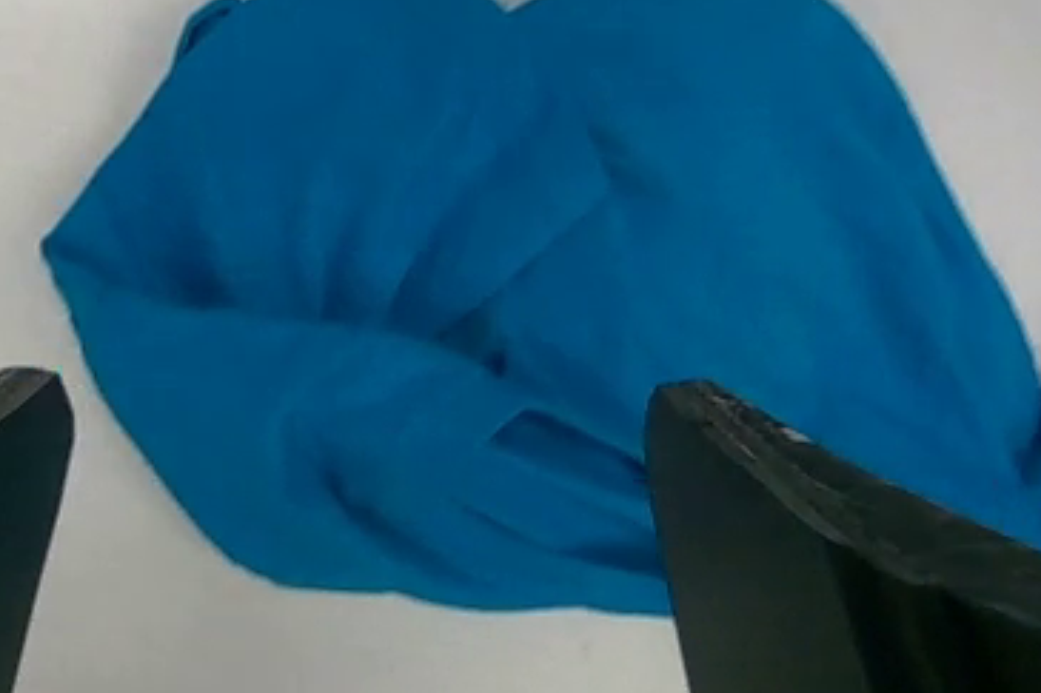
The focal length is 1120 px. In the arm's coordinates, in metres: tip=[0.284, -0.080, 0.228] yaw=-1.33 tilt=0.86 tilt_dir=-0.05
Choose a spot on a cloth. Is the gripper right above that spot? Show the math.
Cloth: at (395, 258)
Where the gripper would land: (173, 279)
Error right in the picture ≈ 0.064 m
Error up in the picture ≈ 0.007 m
Picture right, in the arm's axes = (cos(yaw), sin(yaw)) = (cos(-1.33), sin(-1.33)) = (0.238, -0.971)
Picture up, in the arm's axes = (-sin(yaw), cos(yaw)) = (0.971, 0.238)
Move = error right · picture right + error up · picture up = 0.064 · (0.238, -0.971) + 0.007 · (0.971, 0.238) = (0.022, -0.060) m
Goal = tip + move = (0.284, -0.080) + (0.022, -0.060) = (0.306, -0.140) m
Length of the move = √(0.022² + (-0.060)²) = 0.064 m
Lined up (within 0.02 m)? 0.064 ≥ 0.02, so no
